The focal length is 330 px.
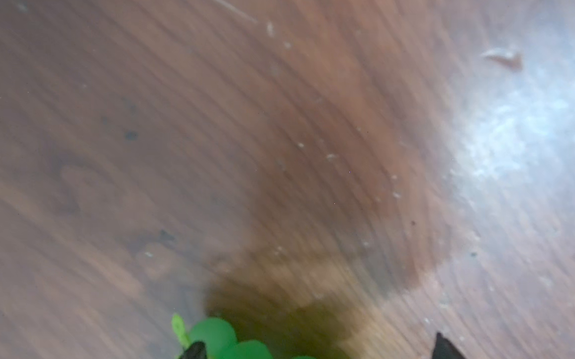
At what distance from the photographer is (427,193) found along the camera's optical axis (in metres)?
0.087

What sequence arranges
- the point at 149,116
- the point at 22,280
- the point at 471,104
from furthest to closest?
1. the point at 22,280
2. the point at 149,116
3. the point at 471,104

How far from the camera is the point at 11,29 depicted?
0.292ft

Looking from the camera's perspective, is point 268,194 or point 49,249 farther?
point 49,249

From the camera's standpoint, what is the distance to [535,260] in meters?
0.091

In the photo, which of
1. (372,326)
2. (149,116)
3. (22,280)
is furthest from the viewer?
(22,280)

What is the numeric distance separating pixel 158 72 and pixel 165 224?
4.7 centimetres

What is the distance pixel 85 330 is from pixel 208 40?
13.2 cm

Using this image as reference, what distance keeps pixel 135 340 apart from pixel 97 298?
2.4 centimetres

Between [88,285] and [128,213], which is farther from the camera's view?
[88,285]

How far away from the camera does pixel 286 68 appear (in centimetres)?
7.9

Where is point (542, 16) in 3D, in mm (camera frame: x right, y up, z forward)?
(52, 31, 62)

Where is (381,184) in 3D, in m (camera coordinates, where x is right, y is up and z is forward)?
(0.026, -0.001, 0.089)

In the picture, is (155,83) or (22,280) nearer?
(155,83)

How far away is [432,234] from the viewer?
0.307 feet

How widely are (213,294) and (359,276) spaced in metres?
0.053

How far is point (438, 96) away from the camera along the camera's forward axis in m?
0.074

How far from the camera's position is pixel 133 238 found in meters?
0.118

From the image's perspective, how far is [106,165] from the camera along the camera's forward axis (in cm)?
10.5

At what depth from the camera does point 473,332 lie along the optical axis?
0.110m

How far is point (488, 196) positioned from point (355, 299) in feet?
0.174

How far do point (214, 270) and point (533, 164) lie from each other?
10.0cm

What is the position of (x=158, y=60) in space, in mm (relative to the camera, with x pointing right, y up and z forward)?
(-31, 27, 85)
